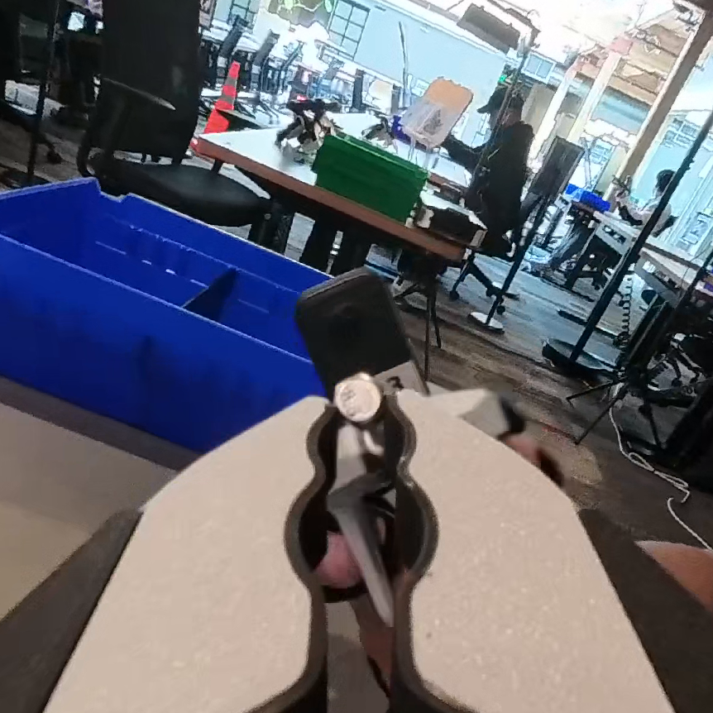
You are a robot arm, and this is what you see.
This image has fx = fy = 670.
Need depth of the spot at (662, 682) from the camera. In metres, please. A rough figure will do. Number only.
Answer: 0.07
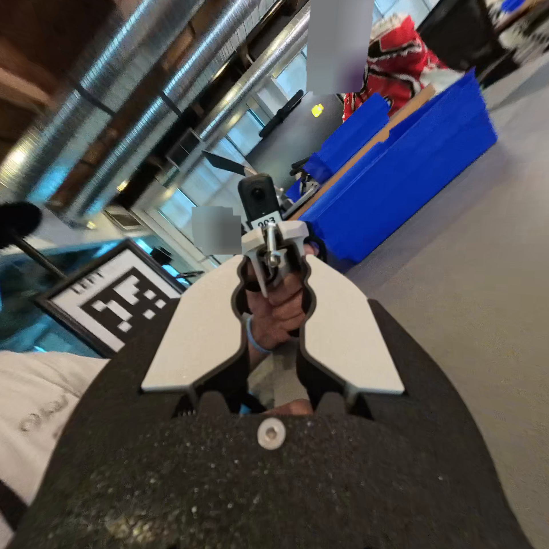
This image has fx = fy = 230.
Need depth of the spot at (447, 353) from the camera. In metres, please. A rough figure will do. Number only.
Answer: 0.16
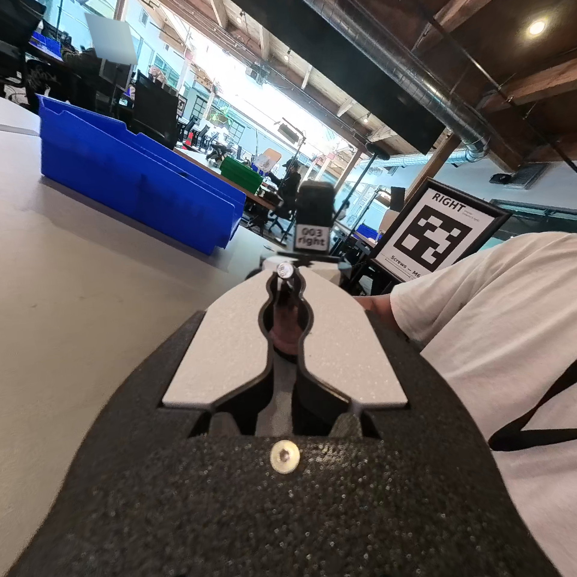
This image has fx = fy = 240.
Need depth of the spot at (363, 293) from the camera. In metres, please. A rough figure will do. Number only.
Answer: 3.57
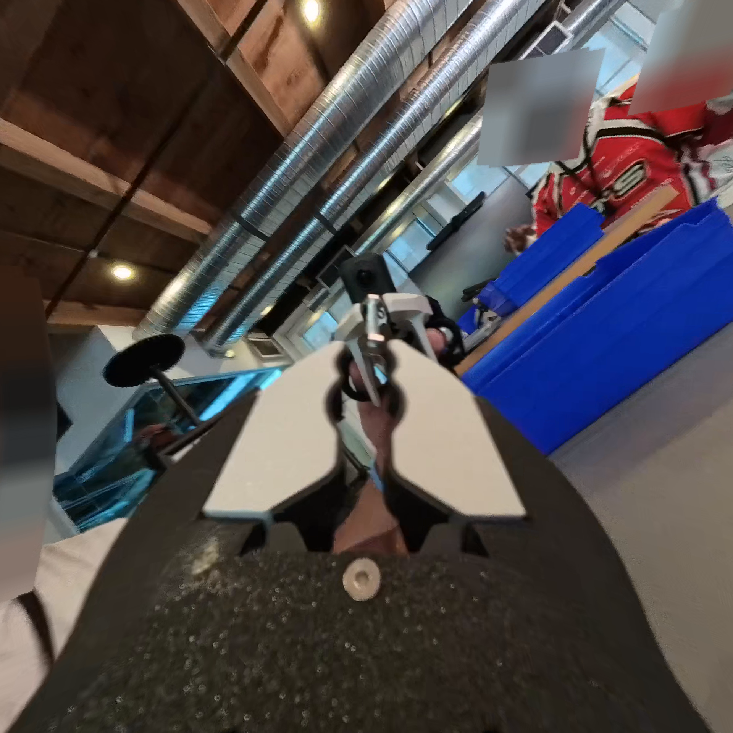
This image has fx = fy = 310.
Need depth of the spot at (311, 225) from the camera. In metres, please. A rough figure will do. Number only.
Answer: 3.35
